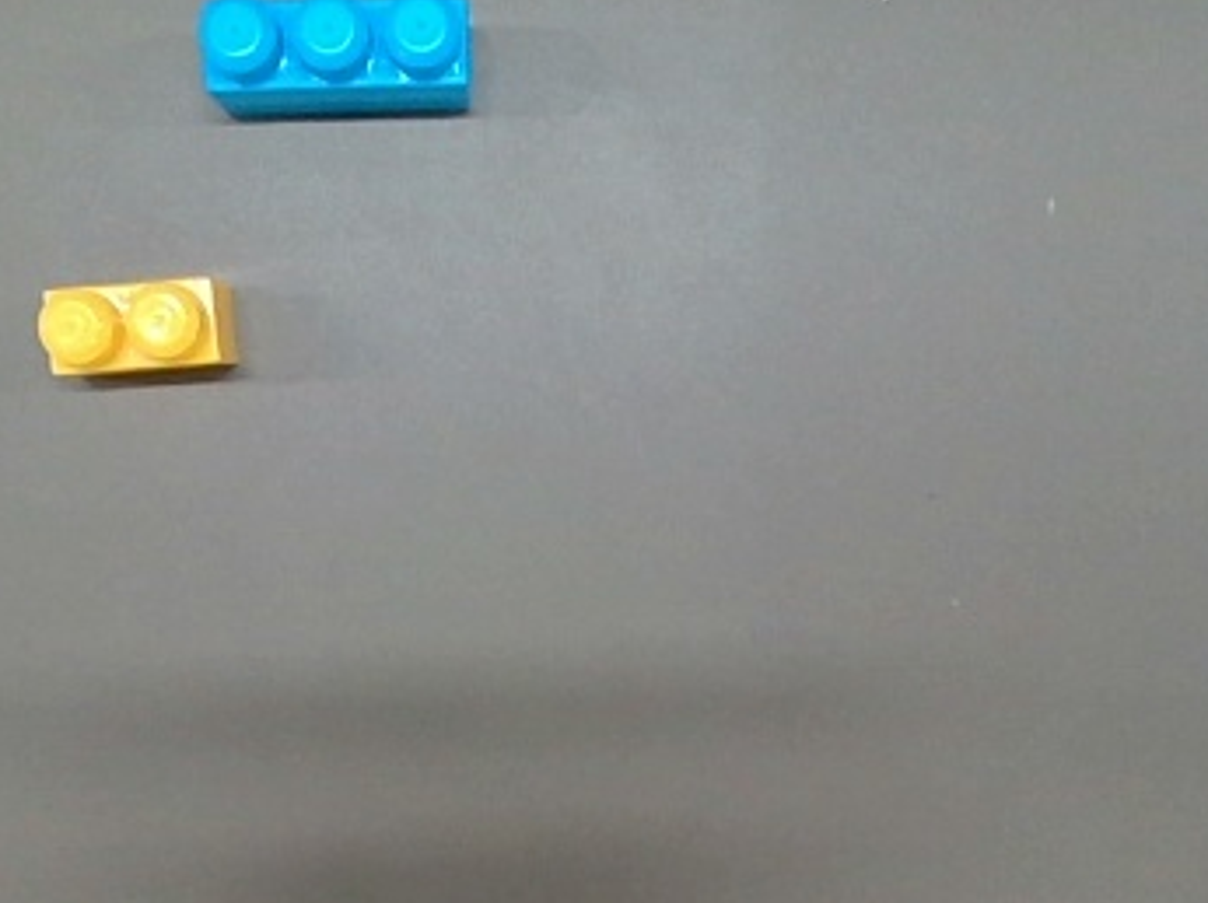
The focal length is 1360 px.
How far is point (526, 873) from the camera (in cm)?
56.9
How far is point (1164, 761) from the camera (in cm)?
56.0
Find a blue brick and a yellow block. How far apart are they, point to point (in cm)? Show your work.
Blue brick: pixel (327, 54), depth ≈ 47.2 cm
Yellow block: pixel (96, 327), depth ≈ 49.8 cm
Gap in the image plane ≈ 12.6 cm
Depth gap = 49.8 − 47.2 = 2.6 cm
Distance = √(gap in the image plane² + depth gap²) = √(12.6² + 2.6²) = 12.9 cm
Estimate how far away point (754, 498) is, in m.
0.543
